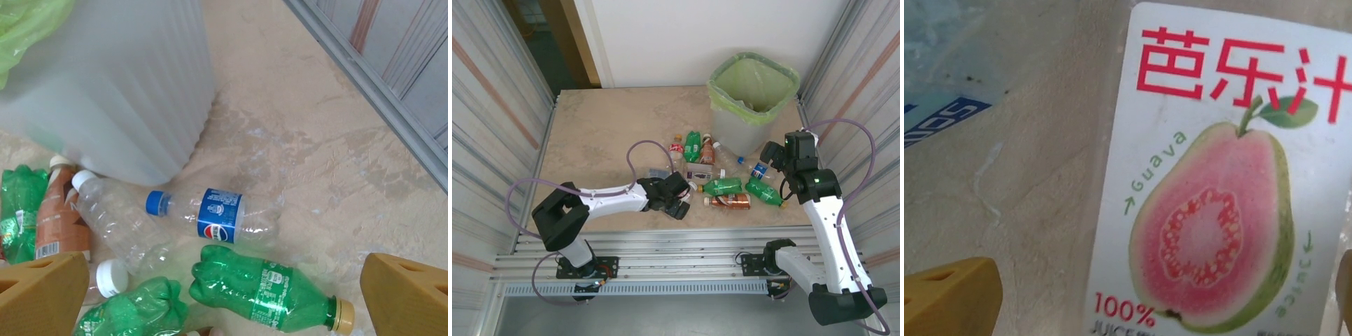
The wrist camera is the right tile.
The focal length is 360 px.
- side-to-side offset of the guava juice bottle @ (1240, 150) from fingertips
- Right 1.5 centimetres.
